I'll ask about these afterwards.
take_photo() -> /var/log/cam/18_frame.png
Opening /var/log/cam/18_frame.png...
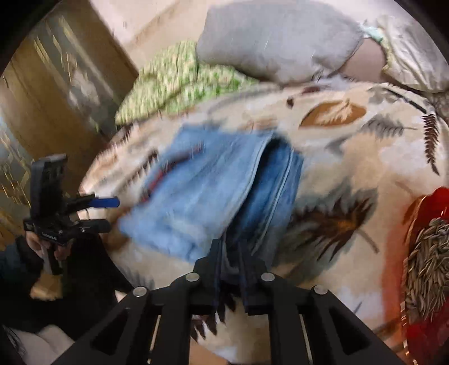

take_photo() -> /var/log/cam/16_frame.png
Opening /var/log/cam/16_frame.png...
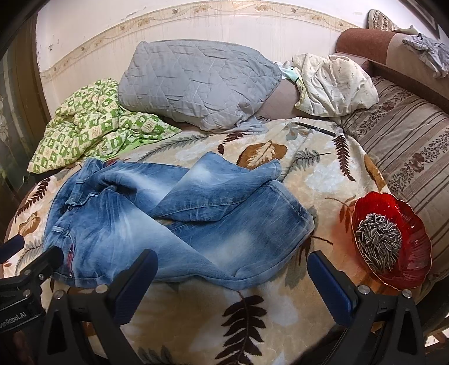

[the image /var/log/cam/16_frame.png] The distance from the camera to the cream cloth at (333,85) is 21.1 inches.
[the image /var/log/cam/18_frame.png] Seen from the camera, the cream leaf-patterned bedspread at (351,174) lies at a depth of 7.6 inches.
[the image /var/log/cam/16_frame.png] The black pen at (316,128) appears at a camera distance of 22.0 inches.
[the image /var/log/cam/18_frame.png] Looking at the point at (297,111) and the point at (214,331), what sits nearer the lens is the point at (214,331).
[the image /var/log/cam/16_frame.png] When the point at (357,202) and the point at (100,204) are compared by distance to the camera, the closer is the point at (357,202).
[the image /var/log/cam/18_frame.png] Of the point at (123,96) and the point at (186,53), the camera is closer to the point at (186,53).
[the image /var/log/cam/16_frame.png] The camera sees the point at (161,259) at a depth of 8.2 inches.
